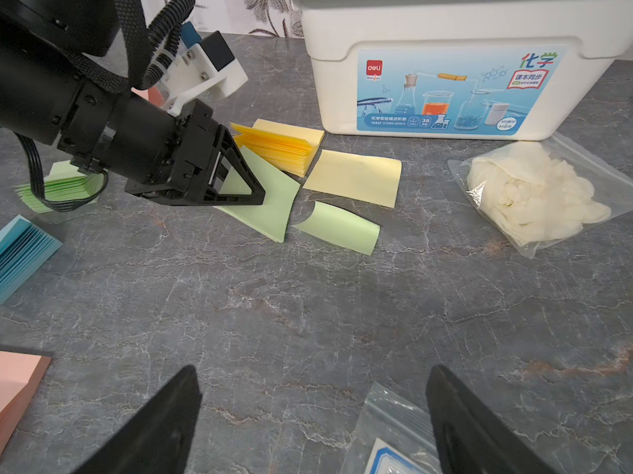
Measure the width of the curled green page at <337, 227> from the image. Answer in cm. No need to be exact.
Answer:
4 cm
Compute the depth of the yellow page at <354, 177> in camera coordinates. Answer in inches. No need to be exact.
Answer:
13 in
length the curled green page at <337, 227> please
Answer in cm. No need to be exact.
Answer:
8 cm
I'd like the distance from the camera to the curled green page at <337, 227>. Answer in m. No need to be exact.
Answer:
0.30 m
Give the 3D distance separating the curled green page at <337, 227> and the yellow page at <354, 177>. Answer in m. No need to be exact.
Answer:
0.07 m
